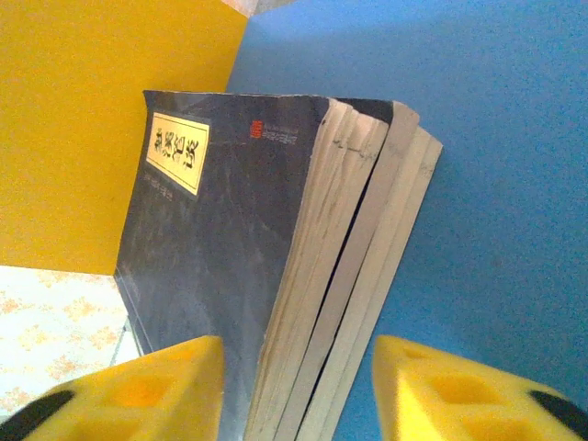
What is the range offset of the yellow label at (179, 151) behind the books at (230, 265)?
54 mm more distance.
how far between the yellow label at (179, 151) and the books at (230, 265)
Best guess: 80 mm.
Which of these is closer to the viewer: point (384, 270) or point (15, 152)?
It looks like point (384, 270) is nearer.
